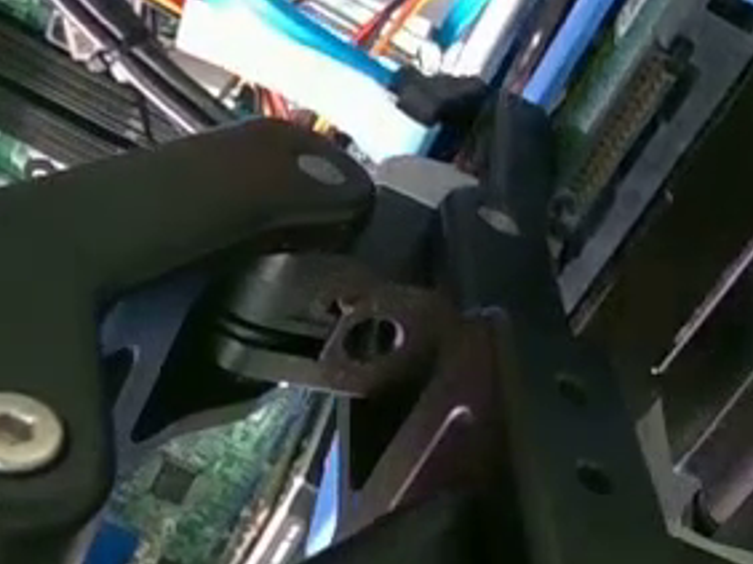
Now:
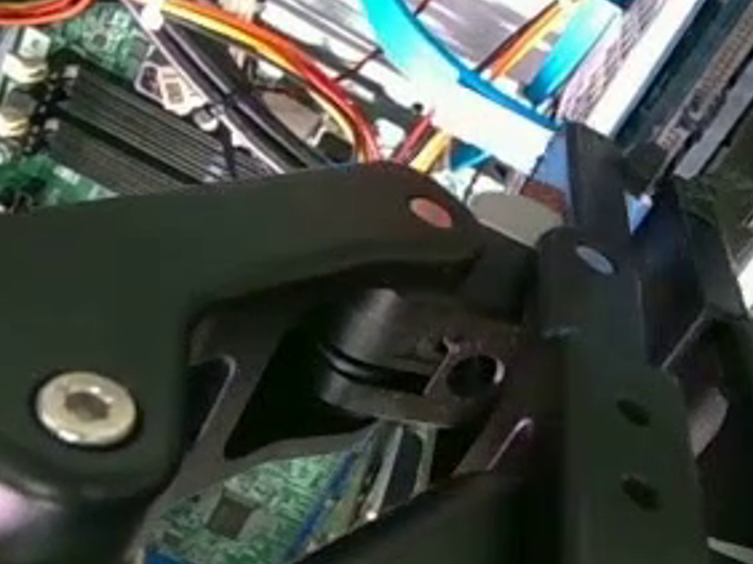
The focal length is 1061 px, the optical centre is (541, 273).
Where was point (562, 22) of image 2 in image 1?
out of view
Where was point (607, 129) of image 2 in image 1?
[483, 65]
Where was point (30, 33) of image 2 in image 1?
out of view
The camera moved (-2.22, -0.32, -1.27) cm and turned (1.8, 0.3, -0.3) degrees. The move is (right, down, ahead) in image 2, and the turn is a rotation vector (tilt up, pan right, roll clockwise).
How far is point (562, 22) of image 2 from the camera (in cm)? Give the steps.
In image 1: out of view, so can't triangulate
Estimated depth ≈ 25.8 cm
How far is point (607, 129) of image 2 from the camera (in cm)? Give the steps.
In image 1: (483, 65)
Lens distortion: small
Corrected for the turn = (483, 65) rotated by (-1.8, -0.3, 0.3) degrees = (479, 99)
Parallax in x = 479 − 607 = -128 px
Pixels from centre = 479 − 541 = -62 px
Depth = (focal length × move right − pixels from centre × move ahead) ÷ parallax = (1061 × (-2.22) − (-62) × (-1.27)) ÷ (-128) = (-2355.42 − 78.74) ÷ (-128) = -2434.16 ÷ (-128) = 19.0 cm
